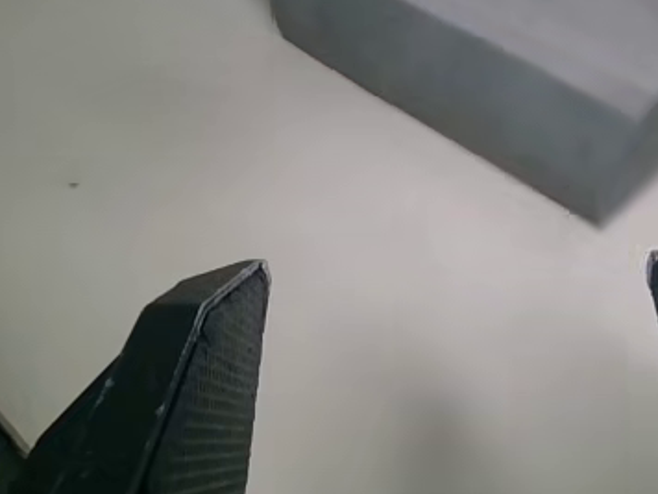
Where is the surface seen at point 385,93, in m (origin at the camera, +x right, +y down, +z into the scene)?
(0.020, -0.053, 0.249)

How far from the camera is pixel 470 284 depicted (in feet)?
0.632

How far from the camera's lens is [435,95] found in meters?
0.231

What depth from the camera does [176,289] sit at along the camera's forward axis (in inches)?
3.32

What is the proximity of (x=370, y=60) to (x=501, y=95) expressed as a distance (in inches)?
2.13

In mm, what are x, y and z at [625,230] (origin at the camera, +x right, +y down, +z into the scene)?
(85, -5, 203)

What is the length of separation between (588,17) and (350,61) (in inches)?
3.70

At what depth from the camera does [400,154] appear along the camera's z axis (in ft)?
0.769

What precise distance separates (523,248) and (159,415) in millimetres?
154

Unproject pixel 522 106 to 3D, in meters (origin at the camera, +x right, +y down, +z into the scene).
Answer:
(0.057, -0.041, 0.209)

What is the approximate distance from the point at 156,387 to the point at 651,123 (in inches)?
7.07

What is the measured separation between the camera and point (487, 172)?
224 millimetres

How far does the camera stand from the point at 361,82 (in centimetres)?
25.6

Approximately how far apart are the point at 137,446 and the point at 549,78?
173 millimetres

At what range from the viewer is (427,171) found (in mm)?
228

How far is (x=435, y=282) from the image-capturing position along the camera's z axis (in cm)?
19.4

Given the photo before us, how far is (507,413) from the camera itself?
0.512 feet
